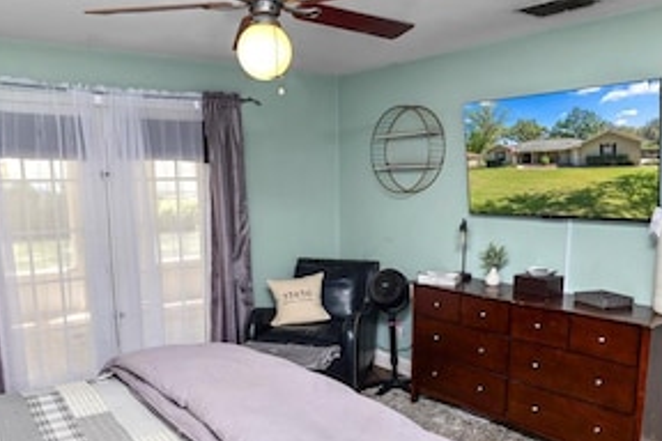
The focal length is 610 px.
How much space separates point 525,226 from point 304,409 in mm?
2440

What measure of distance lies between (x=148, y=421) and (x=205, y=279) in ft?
7.75

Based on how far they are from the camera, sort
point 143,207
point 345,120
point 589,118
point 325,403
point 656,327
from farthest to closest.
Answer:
point 345,120 > point 143,207 > point 589,118 > point 656,327 > point 325,403

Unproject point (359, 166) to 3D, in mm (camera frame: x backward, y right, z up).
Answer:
(-5243, 250, 431)

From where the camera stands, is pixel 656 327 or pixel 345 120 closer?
pixel 656 327

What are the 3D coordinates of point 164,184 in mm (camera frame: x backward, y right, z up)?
(-4448, -1193, 232)

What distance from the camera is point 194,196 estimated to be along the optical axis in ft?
15.0

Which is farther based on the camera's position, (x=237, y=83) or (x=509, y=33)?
(x=237, y=83)

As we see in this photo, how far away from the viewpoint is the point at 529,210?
3924 mm

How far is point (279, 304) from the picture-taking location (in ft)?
15.0

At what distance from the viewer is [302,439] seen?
72.9 inches

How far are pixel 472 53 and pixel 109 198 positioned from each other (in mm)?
2658

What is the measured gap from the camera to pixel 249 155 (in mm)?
4938

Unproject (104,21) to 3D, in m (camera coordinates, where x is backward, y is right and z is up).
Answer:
(-3.51, -1.24, 1.07)

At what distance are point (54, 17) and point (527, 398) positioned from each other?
3.39m

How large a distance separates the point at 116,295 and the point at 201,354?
1.76 metres

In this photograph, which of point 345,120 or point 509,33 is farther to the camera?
point 345,120

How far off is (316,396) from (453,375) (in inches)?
77.5

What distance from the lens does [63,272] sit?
4.09 meters

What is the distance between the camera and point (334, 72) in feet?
17.0

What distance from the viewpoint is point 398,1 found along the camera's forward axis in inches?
124

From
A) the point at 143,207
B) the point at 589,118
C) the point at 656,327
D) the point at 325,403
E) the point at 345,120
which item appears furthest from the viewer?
the point at 345,120

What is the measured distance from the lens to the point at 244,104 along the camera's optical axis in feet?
16.0
